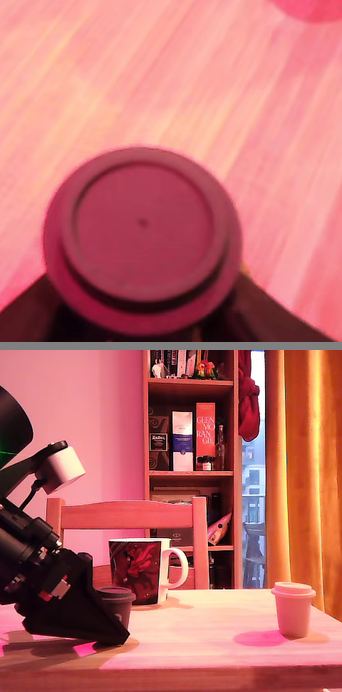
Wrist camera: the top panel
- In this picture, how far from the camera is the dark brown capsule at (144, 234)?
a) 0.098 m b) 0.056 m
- a
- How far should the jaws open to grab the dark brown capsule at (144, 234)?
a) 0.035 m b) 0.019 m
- a
